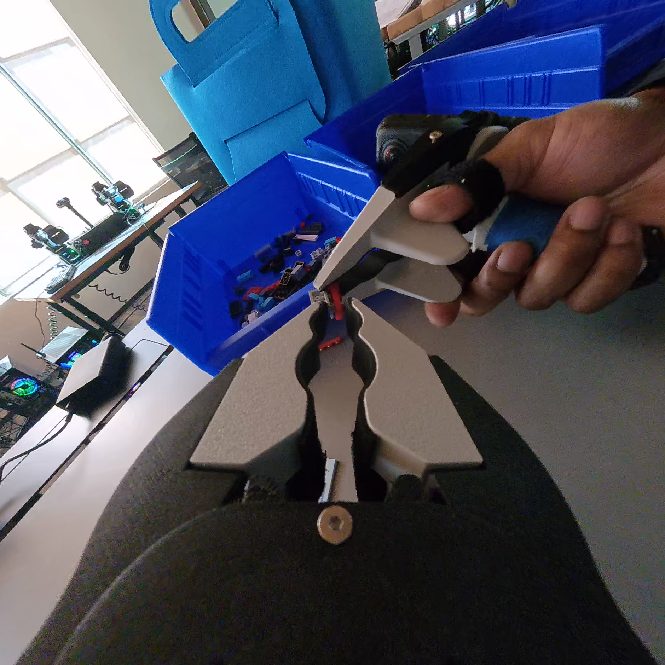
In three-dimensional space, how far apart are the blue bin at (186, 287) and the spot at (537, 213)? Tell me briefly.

About 32.5 cm, straight-line.

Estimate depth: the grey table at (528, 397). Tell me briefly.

Approximately 16.8 cm.

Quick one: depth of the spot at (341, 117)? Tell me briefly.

43.1 cm or so.

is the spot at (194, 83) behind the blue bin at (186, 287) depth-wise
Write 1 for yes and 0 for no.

1

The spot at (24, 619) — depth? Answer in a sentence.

It's roughly 21.5 cm from the lens.

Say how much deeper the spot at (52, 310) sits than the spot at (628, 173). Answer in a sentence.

My estimate is 259.5 cm.

